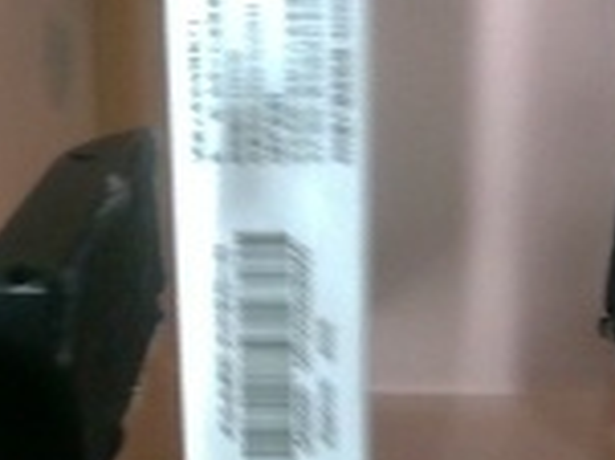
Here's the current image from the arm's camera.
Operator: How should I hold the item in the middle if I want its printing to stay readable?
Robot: Gently, without rubbing the print
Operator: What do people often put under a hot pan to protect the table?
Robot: A trivet
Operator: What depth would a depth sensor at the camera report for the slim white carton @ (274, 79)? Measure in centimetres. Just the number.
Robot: 10.9
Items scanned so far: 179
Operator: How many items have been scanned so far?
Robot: 179 items
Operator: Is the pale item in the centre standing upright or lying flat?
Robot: Upright
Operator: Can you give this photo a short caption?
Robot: Blurry white item with a barcode
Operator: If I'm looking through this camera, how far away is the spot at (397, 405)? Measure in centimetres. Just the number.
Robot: 23.9
